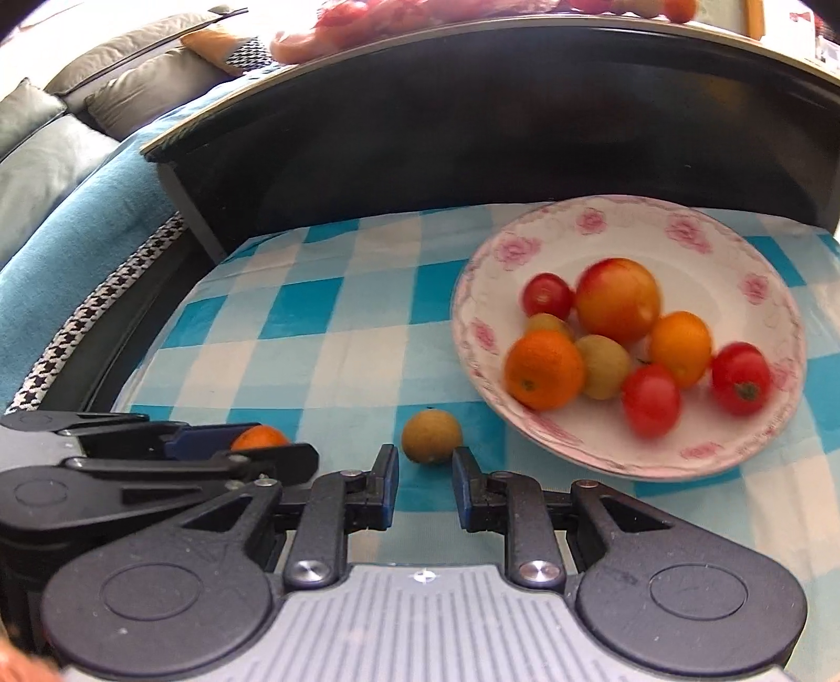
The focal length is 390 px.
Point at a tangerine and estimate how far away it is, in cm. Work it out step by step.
Position in the image: (544, 365)
Endpoints: (515, 342), (572, 399)
Size in pixels = √((572 - 515)² + (399 - 342)²) = 81 px
Physical size ≈ 3.2 cm
Distance = focal length · physical size / size in pixels = 390 · 3.2 / 81 = 15.4 cm
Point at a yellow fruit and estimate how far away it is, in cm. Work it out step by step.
Position in the image: (433, 434)
Endpoints: (401, 436), (462, 436)
Size in pixels = 462 - 401 = 61 px
Physical size ≈ 2.5 cm
Distance = focal length · physical size / size in pixels = 390 · 2.5 / 61 = 16.0 cm
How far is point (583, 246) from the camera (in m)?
0.22
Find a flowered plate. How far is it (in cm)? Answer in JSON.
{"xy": [707, 270], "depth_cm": 17.9}
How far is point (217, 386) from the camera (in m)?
0.24
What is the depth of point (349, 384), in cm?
21.8
